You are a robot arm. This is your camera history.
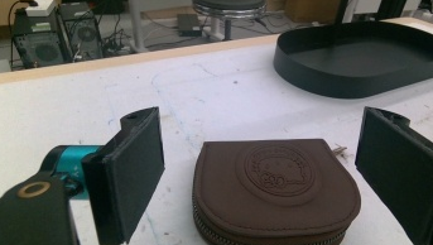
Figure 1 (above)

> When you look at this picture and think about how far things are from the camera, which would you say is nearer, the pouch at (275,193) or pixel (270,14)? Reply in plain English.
Of pixel (270,14) and the pouch at (275,193), the one nearer the lens is the pouch at (275,193).
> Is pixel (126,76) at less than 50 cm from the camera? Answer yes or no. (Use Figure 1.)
yes
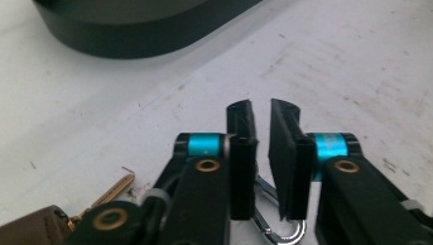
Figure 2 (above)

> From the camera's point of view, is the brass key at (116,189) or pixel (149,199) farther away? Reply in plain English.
Comparing pixel (149,199) with the brass key at (116,189), the object at greater depth is the brass key at (116,189).
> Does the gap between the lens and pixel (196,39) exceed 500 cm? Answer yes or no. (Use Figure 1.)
no
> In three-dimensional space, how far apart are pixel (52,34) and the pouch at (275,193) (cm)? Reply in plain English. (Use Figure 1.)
The Euclidean distance from pixel (52,34) to the pouch at (275,193) measures 138.9 cm.
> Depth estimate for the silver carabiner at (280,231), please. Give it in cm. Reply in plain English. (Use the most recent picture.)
Relative to the camera, the silver carabiner at (280,231) sits at a depth of 13.5 cm.
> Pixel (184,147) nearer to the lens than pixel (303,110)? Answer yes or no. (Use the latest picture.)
yes
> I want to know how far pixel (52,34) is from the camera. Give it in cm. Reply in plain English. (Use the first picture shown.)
Looking through the camera, pixel (52,34) is about 125.3 cm away.
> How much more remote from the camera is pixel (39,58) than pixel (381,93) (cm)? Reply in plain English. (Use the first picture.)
Behind pixel (381,93), at a greater camera distance, sits pixel (39,58), by 95.4 cm.
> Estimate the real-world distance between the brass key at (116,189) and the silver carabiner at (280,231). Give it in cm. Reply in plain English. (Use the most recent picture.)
A string stretched from the brass key at (116,189) to the silver carabiner at (280,231) would measure 8.7 cm.
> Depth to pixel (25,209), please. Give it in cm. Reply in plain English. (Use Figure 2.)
The camera's distance to pixel (25,209) comes out to 14.2 cm.
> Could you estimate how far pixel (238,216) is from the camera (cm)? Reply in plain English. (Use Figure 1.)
The z-distance from the camera to pixel (238,216) is 15.9 cm.
